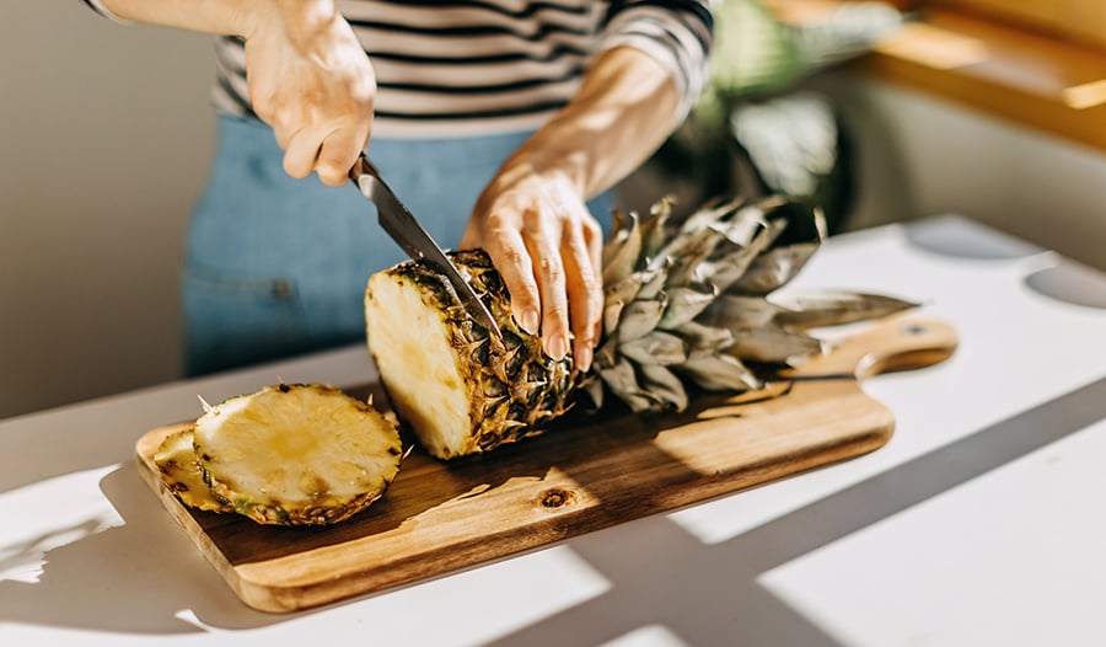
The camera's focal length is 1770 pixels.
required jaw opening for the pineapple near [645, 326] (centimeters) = 11.0
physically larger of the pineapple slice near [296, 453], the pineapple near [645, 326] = pineapple
